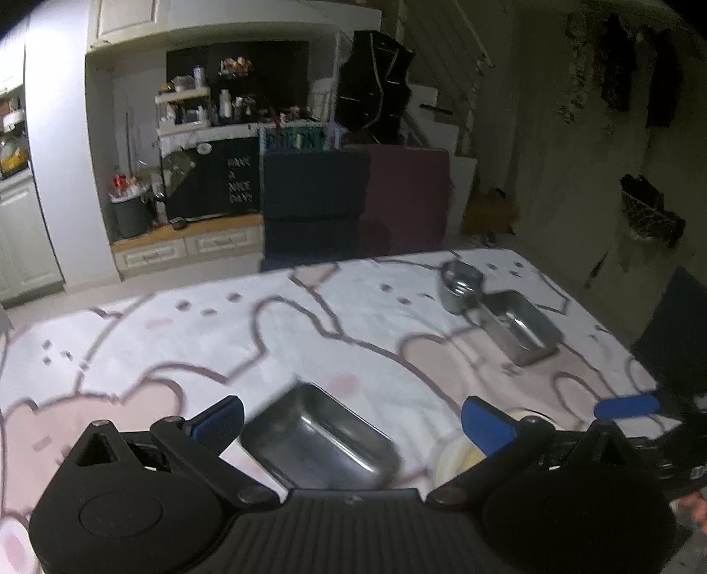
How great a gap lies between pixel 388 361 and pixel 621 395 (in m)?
0.41

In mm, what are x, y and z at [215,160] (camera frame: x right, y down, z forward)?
(-811, -976, 1687)

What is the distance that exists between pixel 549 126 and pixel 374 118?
1662 mm

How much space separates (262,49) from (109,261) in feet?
5.61

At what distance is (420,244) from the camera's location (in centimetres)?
227.7

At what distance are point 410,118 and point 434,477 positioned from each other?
215.8cm

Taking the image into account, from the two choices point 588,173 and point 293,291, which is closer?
point 293,291

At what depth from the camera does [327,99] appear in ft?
5.47

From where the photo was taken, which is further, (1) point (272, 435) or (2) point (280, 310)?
(2) point (280, 310)

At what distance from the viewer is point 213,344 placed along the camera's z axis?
0.44 m

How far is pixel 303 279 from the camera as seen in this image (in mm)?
579

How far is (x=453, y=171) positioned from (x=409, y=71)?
0.85 meters

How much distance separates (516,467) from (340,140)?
6.731ft

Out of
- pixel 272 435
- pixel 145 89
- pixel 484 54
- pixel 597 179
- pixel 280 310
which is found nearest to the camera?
pixel 272 435

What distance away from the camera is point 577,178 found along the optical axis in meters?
2.01

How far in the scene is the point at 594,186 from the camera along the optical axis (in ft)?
6.17

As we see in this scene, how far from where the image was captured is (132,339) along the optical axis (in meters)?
0.43

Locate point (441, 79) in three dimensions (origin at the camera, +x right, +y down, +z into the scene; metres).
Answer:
(0.604, -1.635, 1.713)

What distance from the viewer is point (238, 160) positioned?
1733 mm

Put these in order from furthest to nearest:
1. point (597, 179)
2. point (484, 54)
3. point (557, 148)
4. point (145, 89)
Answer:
point (557, 148) → point (597, 179) → point (484, 54) → point (145, 89)

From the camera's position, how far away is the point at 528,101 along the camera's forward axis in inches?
85.20

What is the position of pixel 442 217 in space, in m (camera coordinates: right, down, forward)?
(0.666, -0.777, 2.274)
